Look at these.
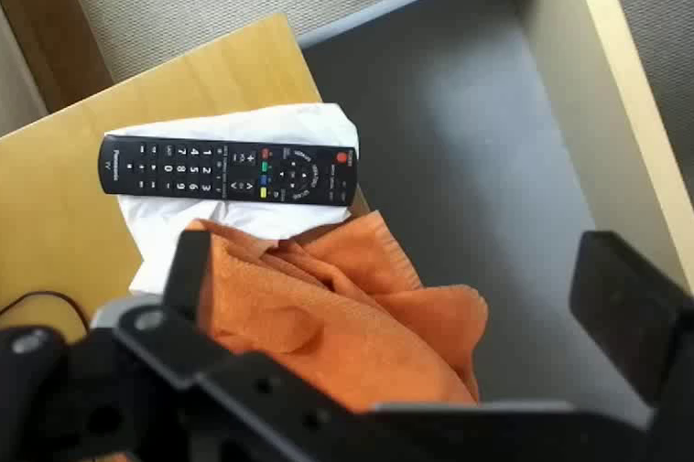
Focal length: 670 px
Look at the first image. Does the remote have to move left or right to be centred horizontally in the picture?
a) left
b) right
b
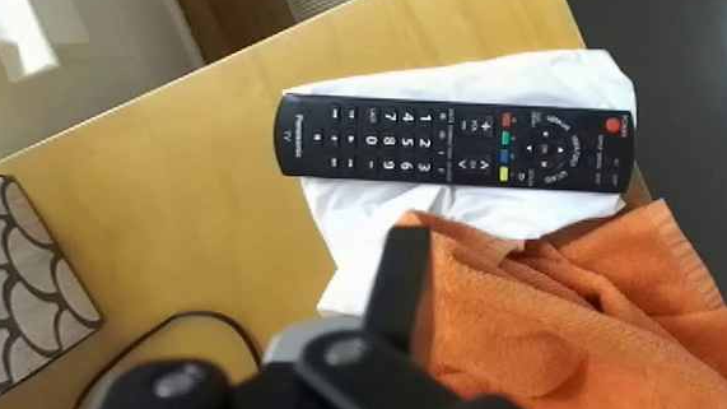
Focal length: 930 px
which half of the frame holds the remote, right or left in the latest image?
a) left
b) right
b
